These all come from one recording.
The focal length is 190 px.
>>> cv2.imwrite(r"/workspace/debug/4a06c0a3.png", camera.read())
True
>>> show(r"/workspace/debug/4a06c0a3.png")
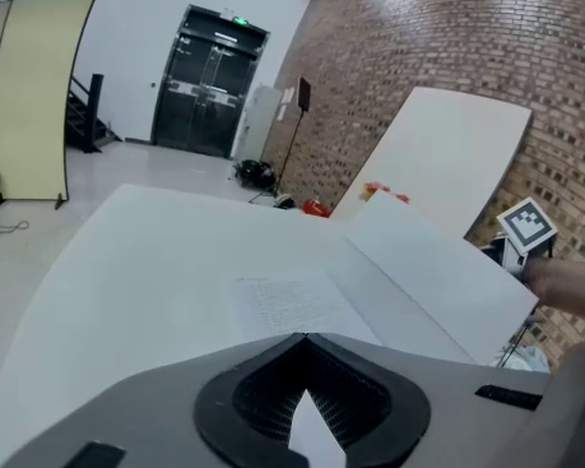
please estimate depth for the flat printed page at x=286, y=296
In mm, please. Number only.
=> 274
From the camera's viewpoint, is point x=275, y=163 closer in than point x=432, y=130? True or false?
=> false
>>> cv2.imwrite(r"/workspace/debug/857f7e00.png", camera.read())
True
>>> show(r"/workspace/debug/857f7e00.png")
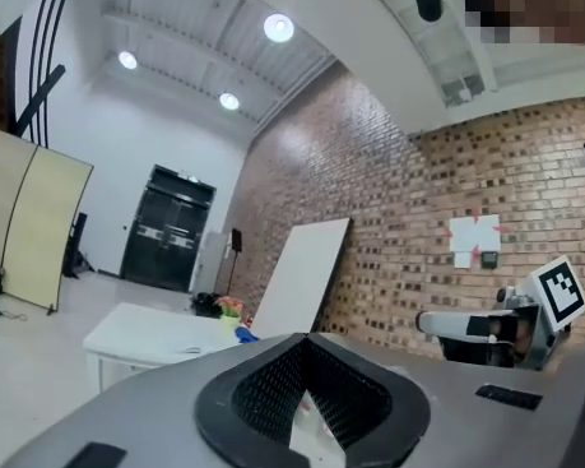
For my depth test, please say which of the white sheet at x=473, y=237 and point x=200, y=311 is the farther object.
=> point x=200, y=311
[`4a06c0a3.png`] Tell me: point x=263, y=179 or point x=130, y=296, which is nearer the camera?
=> point x=130, y=296
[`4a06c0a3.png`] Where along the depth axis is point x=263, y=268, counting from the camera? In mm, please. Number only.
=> 314
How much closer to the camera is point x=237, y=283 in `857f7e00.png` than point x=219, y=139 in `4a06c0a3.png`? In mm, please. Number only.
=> 904
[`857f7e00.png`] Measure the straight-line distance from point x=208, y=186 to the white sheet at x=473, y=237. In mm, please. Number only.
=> 6265
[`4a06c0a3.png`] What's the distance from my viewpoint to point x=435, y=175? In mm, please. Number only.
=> 949
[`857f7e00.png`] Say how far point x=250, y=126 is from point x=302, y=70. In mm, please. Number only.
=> 2851
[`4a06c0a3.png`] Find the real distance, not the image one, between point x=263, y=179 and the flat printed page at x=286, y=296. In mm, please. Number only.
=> 3275
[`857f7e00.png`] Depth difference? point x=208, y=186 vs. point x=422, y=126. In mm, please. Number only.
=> 4426
